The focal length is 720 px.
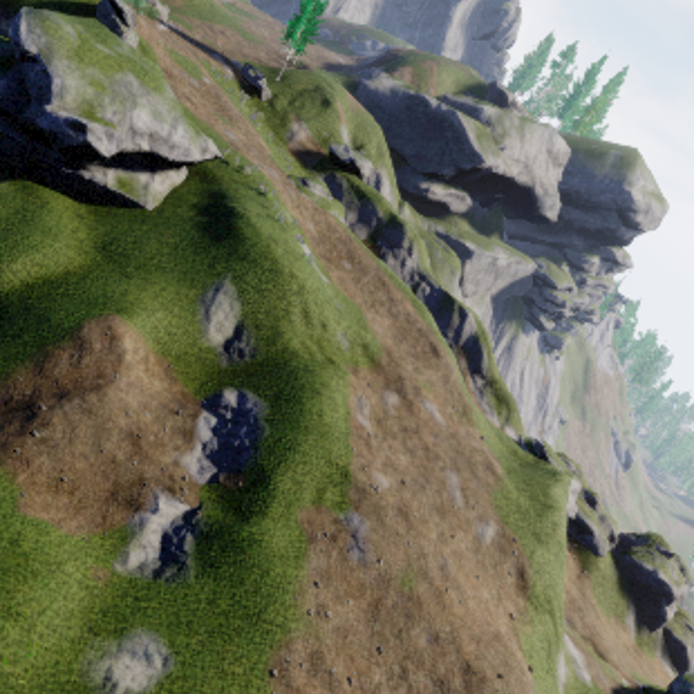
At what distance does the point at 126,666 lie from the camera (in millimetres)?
20031

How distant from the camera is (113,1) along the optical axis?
44347 millimetres

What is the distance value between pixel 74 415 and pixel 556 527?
79.0 ft

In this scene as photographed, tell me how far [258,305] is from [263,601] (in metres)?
16.3

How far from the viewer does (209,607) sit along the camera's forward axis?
22873mm

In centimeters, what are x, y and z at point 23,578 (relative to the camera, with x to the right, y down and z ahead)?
(-993, 711, 2025)

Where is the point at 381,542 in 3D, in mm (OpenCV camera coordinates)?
(1260, 7926, 28849)

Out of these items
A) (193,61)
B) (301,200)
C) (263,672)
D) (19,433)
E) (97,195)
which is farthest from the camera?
(193,61)

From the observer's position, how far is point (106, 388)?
28334 millimetres

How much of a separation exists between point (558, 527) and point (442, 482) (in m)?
7.05

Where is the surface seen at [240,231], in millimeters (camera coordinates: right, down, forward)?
(-5696, -5909, 37313)

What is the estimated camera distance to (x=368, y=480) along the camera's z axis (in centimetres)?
3105

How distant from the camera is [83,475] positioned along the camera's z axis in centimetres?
2557

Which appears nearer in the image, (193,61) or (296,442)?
(296,442)

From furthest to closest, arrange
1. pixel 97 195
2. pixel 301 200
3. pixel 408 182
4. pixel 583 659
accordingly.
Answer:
1. pixel 408 182
2. pixel 301 200
3. pixel 583 659
4. pixel 97 195

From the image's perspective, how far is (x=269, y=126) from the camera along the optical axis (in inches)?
2380

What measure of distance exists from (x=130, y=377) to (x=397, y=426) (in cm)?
1368

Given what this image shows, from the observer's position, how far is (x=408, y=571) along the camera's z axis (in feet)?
93.3

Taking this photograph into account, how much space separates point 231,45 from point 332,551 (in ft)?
177

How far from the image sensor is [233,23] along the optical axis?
7417 centimetres

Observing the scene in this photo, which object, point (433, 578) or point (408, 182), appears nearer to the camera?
point (433, 578)

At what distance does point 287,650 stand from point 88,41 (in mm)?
30506

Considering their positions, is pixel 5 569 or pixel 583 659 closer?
pixel 5 569
